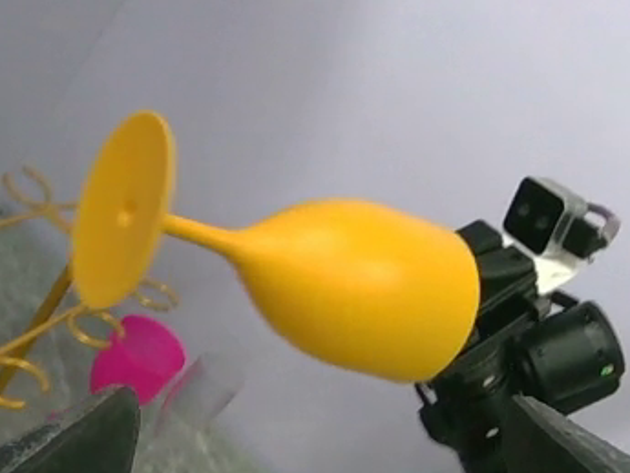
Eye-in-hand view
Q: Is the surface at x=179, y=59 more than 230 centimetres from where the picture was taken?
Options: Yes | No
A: No
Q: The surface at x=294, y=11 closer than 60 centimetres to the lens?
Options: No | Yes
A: No
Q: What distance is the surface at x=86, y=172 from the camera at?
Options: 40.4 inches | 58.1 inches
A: 40.4 inches
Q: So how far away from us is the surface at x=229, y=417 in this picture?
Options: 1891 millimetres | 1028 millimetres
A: 1028 millimetres
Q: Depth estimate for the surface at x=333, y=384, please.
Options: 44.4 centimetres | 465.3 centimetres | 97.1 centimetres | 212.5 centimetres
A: 97.1 centimetres
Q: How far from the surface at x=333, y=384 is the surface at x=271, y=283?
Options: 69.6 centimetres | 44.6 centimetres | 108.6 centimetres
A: 69.6 centimetres
